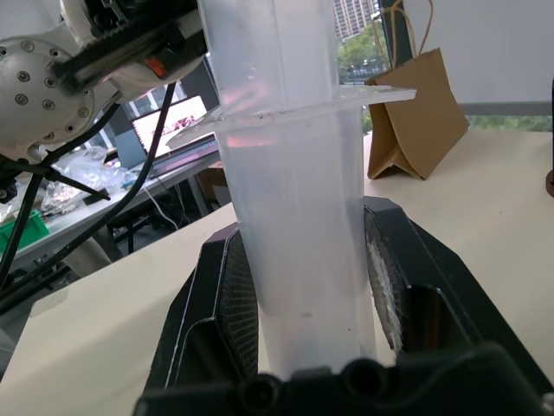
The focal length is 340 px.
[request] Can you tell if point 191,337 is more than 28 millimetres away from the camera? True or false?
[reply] true
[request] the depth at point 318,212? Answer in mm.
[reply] approximately 81 millimetres
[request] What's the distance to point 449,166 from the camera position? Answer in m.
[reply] approximately 0.477 metres
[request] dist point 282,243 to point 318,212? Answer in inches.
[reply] approximately 0.5 inches
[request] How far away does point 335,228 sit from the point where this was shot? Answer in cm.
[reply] approximately 8.3 centimetres
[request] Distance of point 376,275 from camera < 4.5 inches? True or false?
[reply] true
